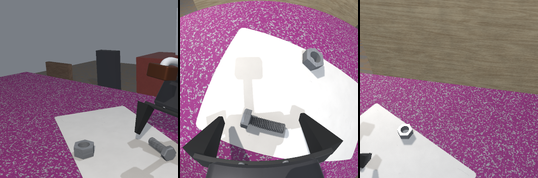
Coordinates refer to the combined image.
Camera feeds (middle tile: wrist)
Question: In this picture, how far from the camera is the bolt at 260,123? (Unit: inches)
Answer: 5.1

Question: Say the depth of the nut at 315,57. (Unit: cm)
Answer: 18.1

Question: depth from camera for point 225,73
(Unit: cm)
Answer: 15.3

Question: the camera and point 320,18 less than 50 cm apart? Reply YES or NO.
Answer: YES.

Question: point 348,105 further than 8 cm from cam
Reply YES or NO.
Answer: YES.

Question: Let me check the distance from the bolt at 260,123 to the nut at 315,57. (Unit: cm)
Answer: 16.4

